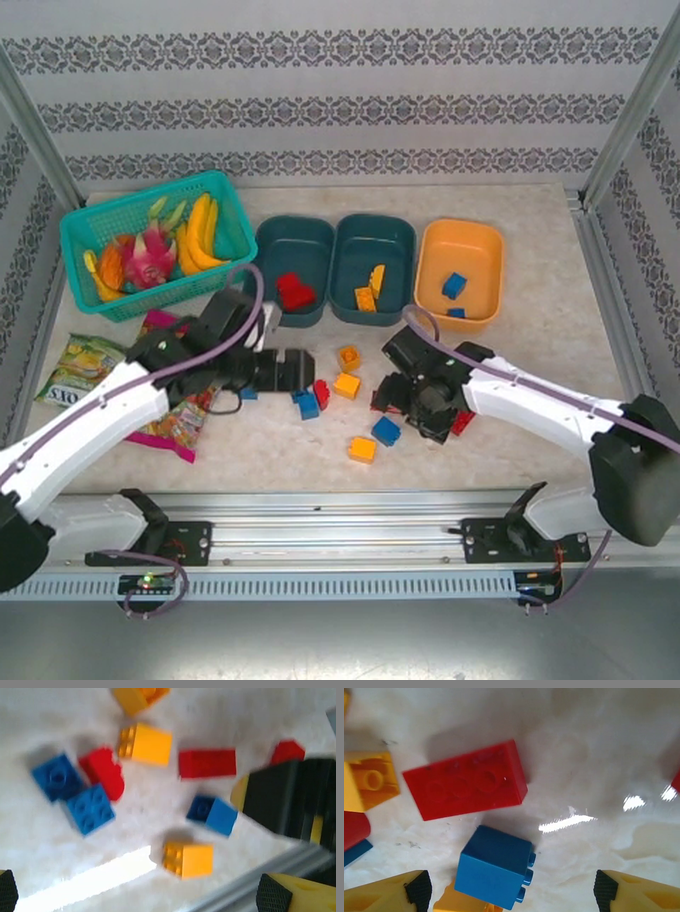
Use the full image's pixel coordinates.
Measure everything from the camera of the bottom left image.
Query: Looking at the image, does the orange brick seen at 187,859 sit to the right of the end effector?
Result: Yes.
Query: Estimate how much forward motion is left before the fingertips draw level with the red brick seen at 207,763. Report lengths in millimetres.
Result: ~204 millimetres.
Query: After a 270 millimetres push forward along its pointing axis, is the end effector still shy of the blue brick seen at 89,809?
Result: No.
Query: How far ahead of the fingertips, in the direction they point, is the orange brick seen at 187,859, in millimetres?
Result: ~141 millimetres.
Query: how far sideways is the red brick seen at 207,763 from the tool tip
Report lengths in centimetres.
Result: Right 7.5 centimetres.
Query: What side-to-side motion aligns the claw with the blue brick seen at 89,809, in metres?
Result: Left 0.038 metres.
